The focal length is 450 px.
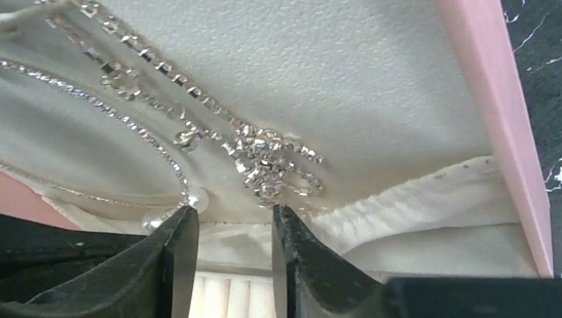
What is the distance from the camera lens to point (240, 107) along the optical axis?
0.11 meters

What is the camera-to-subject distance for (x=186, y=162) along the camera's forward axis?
0.15 m

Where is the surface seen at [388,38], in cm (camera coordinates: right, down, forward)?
(1.9, -2.1, 8.0)

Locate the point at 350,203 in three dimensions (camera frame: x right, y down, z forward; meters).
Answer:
(0.022, 0.015, 0.146)

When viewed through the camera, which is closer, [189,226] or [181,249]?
[181,249]

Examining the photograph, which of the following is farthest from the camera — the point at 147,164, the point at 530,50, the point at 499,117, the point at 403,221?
the point at 530,50

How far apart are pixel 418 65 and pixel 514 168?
0.03 meters

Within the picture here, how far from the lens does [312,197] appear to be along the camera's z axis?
0.489 feet

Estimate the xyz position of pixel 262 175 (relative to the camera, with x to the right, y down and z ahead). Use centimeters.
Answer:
(-0.6, 0.5, 14.2)

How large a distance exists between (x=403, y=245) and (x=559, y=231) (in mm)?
111

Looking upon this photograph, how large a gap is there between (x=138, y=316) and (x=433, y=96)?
0.07 meters

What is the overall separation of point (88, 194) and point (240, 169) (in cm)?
10.0

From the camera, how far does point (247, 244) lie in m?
0.20

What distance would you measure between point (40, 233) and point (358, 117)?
110 millimetres

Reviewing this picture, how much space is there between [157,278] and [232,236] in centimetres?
10.3

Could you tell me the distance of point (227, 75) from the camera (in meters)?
0.10

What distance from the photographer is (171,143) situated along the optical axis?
137 millimetres

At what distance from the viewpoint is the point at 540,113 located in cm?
23.3

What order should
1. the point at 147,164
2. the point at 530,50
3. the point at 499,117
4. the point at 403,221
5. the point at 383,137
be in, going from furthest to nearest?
1. the point at 530,50
2. the point at 147,164
3. the point at 403,221
4. the point at 383,137
5. the point at 499,117

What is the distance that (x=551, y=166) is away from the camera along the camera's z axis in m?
0.22

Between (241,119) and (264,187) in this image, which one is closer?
(241,119)

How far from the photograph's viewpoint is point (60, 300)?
69 mm

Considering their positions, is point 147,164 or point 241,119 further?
point 147,164
